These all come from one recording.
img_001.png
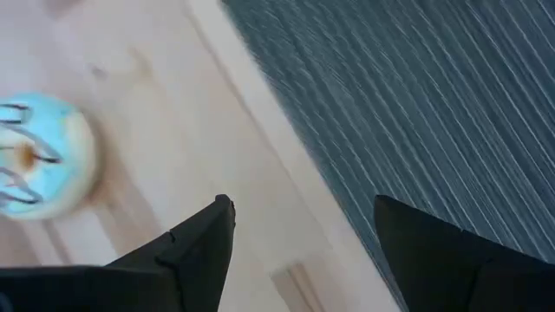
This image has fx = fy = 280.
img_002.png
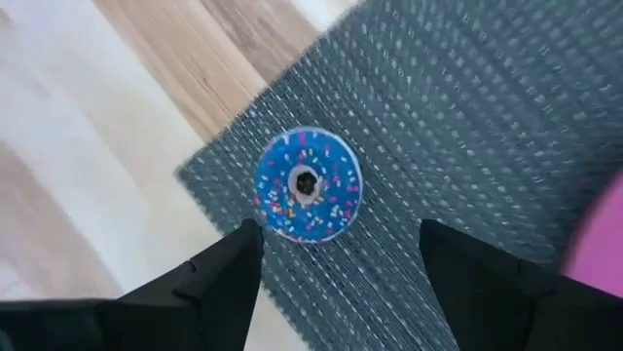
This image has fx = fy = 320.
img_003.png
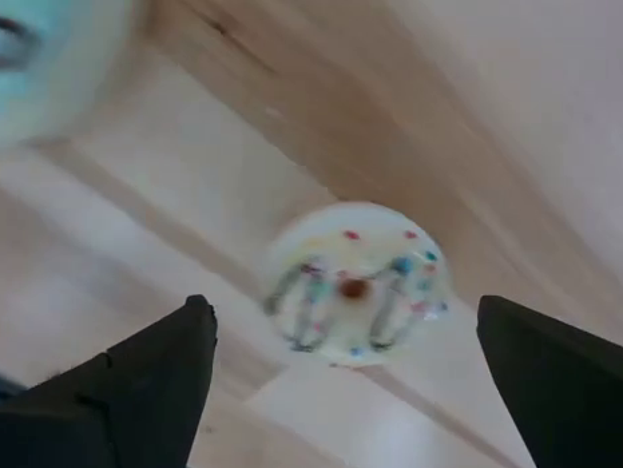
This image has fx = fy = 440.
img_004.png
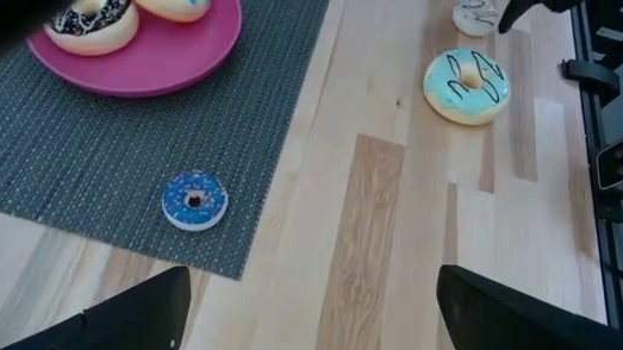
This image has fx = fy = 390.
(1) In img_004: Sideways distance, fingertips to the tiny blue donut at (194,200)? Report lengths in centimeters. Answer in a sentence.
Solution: For the fingers to line up with the tiny blue donut at (194,200), the hand should shift 8.0 centimetres to the left.
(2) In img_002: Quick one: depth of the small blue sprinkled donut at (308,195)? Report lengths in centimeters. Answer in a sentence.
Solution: The estimated depth of the small blue sprinkled donut at (308,195) from the camera is 13.7 centimetres.
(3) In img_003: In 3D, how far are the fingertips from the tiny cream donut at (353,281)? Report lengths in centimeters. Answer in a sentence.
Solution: Measured from the fingertips, the tiny cream donut at (353,281) is 0.8 centimetres away.
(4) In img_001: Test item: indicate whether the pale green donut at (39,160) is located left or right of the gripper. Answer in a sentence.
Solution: Compared with the jaws, the pale green donut at (39,160) is off to the left.
